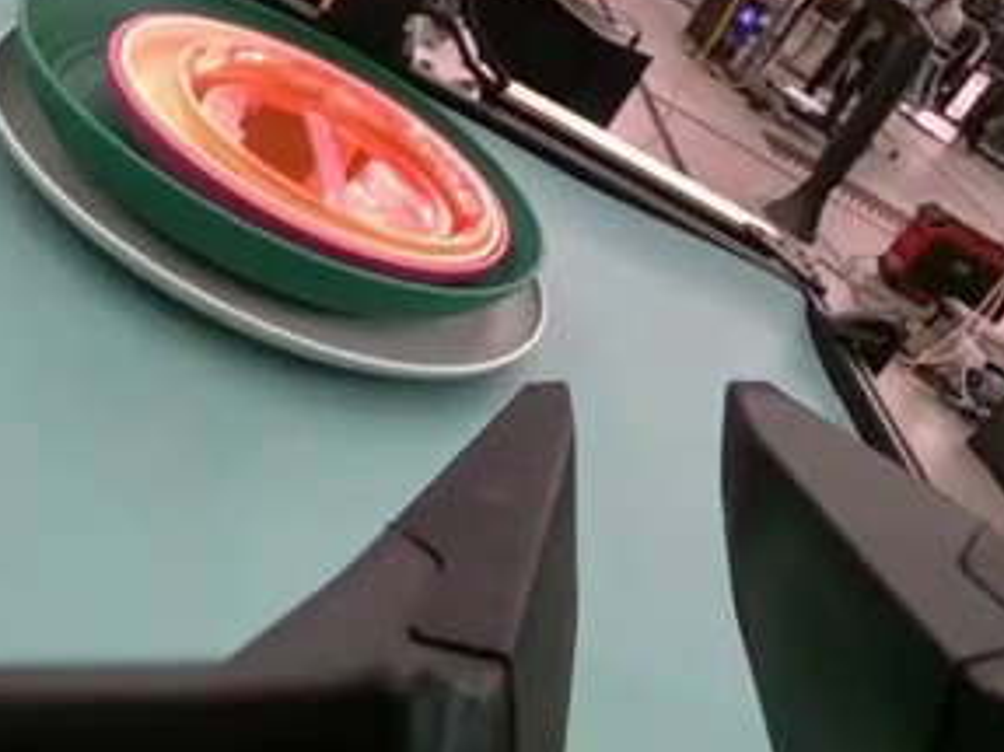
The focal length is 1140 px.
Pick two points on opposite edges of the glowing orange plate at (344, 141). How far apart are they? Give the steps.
Physical size ~ 18.7 cm
Edges: (110, 51), (504, 248)
Apparent size = sqrt((504 - 110)**2 + (248 - 51)**2) = 441 px
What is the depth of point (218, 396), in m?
0.370
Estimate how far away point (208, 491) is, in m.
0.330
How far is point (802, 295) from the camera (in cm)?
84.5
